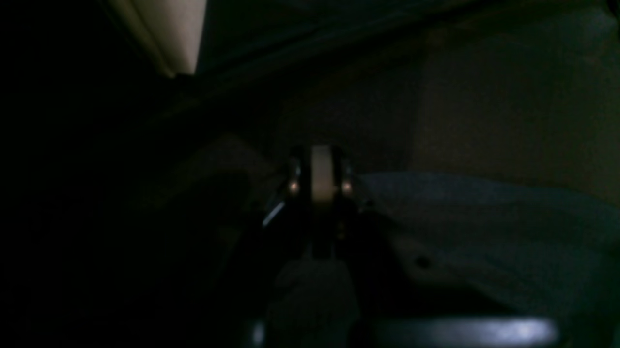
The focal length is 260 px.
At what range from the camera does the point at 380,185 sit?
0.682 feet

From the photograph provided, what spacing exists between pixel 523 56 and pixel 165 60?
0.988 feet

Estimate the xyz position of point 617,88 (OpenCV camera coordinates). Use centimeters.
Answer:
(32.3, -9.5, 27.3)

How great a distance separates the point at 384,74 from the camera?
0.213m

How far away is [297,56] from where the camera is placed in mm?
182

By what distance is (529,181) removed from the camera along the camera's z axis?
0.782ft

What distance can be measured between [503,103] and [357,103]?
0.461 ft

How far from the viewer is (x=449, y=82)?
8.89 inches

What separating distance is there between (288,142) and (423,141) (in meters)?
0.112

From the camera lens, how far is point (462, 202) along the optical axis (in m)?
0.223

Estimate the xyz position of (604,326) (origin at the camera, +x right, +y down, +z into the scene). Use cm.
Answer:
(27.3, 14.1, 24.0)

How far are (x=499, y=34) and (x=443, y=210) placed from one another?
0.173 m

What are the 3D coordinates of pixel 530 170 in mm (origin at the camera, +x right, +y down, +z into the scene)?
(198, -6, 239)

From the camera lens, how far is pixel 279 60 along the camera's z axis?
7.11 inches

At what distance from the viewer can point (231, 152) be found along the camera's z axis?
7.29 inches

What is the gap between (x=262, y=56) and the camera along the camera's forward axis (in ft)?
0.599

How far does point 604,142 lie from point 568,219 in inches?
3.75

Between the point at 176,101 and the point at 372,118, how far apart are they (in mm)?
143
